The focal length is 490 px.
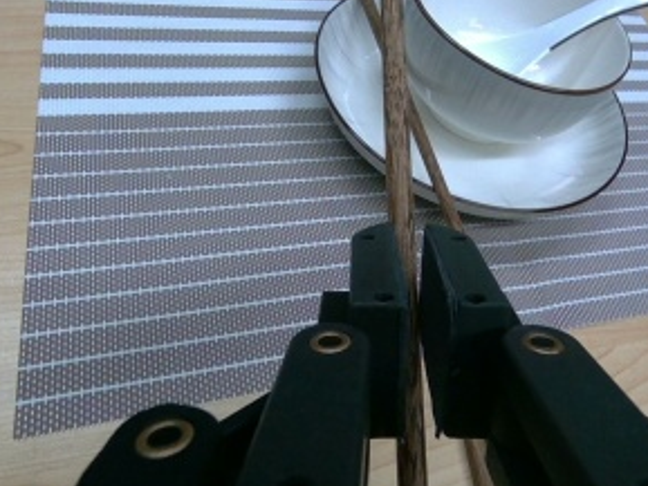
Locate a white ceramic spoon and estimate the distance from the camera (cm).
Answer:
(608, 12), 23.9 cm

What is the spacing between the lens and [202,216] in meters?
0.230

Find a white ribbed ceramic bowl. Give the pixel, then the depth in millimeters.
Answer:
(483, 97), 214 millimeters

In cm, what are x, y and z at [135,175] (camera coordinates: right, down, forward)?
(-8.8, -3.1, 23.6)

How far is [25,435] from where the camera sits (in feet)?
0.571

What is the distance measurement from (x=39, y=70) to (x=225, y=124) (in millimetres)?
98

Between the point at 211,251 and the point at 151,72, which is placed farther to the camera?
the point at 151,72

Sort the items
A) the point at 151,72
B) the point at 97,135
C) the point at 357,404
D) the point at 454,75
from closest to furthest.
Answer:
the point at 357,404 < the point at 454,75 < the point at 97,135 < the point at 151,72

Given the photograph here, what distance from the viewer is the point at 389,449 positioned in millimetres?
187

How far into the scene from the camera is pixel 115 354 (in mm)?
192

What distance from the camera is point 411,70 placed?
0.241 metres

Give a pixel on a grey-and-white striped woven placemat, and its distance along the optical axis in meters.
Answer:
(180, 207), 0.231 meters

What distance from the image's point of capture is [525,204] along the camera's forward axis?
24.3 cm

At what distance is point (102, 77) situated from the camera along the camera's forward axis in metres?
0.266

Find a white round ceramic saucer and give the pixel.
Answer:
[570, 166]

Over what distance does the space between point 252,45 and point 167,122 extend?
0.079 m

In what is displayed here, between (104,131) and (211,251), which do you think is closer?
(211,251)

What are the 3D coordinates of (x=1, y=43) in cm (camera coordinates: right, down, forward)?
(-16.8, -10.4, 26.9)

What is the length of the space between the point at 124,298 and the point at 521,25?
0.253m

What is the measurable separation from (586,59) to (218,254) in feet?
0.723

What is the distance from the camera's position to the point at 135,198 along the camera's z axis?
0.754 feet

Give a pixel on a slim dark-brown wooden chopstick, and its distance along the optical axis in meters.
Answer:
(397, 151), 0.118 meters
